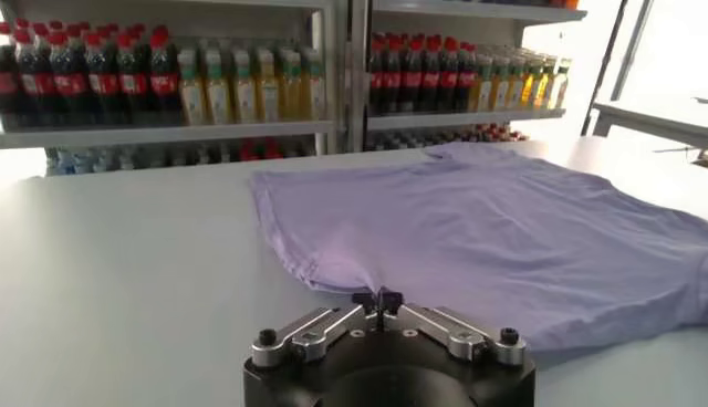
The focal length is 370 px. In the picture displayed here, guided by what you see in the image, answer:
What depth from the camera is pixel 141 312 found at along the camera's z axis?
311 millimetres

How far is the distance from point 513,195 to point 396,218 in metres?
0.21

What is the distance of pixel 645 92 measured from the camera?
2412mm

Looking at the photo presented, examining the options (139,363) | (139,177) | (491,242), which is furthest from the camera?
(139,177)

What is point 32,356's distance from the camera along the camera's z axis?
0.27 m

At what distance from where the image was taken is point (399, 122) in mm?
1249

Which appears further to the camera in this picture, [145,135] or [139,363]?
[145,135]

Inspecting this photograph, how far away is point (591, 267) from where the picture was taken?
1.284ft

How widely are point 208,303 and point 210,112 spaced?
0.88 m

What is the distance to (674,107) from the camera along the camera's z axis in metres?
1.29

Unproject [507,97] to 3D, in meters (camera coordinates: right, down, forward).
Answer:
(0.579, -0.422, 1.373)

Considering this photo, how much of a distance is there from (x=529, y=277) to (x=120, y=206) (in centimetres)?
49.5

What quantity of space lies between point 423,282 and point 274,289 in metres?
0.14

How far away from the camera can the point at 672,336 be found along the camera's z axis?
1.009 ft

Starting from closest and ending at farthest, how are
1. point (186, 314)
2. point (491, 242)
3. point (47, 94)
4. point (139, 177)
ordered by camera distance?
point (186, 314), point (491, 242), point (139, 177), point (47, 94)

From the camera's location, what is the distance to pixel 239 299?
1.086 ft

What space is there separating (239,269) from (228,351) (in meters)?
0.10

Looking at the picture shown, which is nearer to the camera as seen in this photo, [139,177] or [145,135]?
[139,177]

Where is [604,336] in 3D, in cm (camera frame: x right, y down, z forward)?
(20.3, 10.3, 29.3)

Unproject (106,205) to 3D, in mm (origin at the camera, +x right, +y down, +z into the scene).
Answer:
(-320, -6, 469)

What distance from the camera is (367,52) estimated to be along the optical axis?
102.1 centimetres

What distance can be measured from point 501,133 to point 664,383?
1.42m

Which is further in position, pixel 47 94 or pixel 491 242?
pixel 47 94
